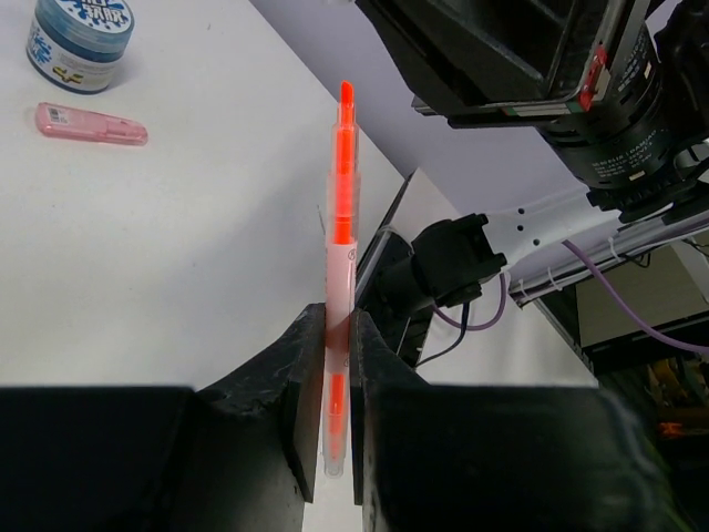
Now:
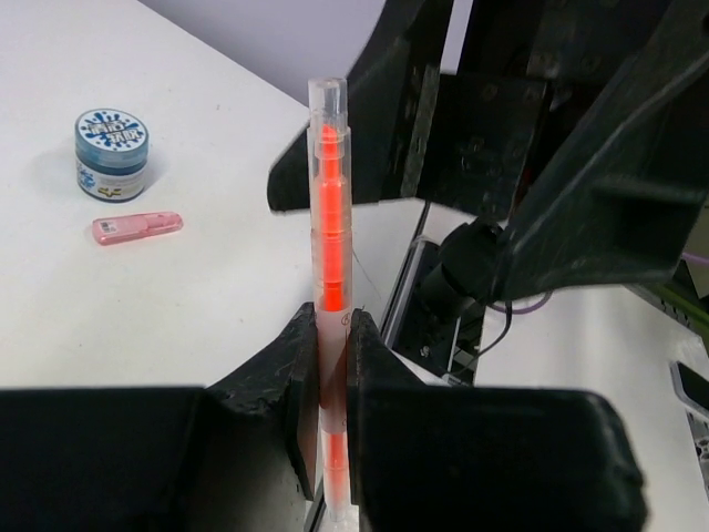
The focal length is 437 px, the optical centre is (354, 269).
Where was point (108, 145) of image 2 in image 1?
[82, 17]
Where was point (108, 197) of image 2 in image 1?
[62, 82]
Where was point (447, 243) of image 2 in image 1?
[423, 235]
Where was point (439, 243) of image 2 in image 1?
[406, 236]
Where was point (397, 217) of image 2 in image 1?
[369, 200]
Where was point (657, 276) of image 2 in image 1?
moved
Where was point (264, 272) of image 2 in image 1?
[227, 218]
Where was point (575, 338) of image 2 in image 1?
[504, 359]
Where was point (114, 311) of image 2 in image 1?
[45, 216]
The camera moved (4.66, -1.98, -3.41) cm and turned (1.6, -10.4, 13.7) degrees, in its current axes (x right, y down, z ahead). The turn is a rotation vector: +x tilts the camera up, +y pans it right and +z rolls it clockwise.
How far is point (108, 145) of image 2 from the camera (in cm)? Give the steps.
In image 1: (82, 17)
Lens distortion: small
Without the rotation = (82, 17) rotated by (-1.6, 10.4, -13.7) degrees = (141, 111)
Disparity in y = 111 - 145 = -34 px
Pixels from centre = 111 - 269 = -158 px
Depth = (focal length · move down - pixels from centre · move ahead) / disparity = (437 · (-1.98) - (-158) · (-3.41)) / (-34) = (-865.26 - 538.78) / (-34) = -1404.04 / (-34) = 41.3 cm
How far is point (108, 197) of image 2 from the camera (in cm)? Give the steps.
In image 1: (62, 82)
Lens distortion: small
Without the rotation = (62, 82) rotated by (-1.6, 10.4, -13.7) degrees = (137, 171)
Disparity in x = 137 - 108 = 29 px
Pixels from centre = 137 - 354 = -217 px
Depth = (focal length · move right - pixels from centre · move ahead) / disparity = (437 · 4.66 - (-217) · (-3.41)) / 29 = (2036.42 - 739.97) / 29 = 1296.45 / 29 = 44.7 cm
